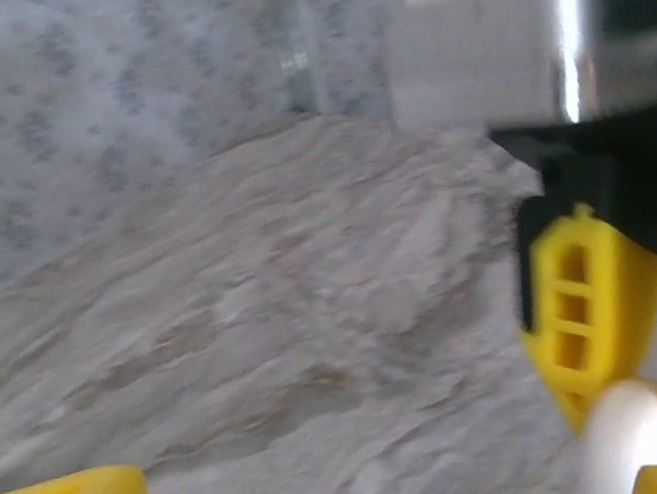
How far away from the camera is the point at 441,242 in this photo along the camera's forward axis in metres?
0.499

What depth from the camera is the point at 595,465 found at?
13.9cm

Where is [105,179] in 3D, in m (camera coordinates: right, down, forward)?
(-0.237, -0.071, 0.676)

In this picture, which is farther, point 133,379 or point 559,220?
point 133,379

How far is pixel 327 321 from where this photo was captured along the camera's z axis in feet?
1.448

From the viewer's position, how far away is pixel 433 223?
0.525 m

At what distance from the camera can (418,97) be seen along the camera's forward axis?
0.109m

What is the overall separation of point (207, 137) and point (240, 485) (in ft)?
1.736

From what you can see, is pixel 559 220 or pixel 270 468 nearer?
pixel 559 220

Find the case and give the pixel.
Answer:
[625,466]

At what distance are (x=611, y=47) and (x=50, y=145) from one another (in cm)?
62.4

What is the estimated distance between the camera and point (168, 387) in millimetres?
418

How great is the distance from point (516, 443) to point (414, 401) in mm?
66

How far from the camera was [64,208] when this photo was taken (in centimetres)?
64.4

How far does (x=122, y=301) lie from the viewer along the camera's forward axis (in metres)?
0.519

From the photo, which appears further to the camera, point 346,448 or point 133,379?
point 133,379

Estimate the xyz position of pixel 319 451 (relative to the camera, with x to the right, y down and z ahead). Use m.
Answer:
(-0.005, 0.117, 0.346)

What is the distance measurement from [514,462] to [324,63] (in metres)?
0.671
